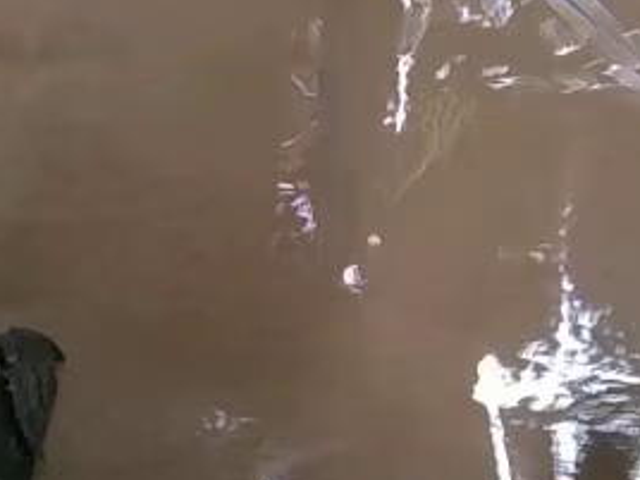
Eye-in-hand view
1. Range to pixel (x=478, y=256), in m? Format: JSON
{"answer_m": 0.119}
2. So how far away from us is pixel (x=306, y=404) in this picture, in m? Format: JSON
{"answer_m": 0.108}
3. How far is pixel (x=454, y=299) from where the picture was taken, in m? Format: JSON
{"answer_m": 0.115}
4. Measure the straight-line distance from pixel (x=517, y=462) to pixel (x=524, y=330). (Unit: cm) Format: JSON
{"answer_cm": 1.6}
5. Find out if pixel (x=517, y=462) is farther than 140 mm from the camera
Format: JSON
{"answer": false}
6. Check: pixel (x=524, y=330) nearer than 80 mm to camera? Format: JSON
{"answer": false}
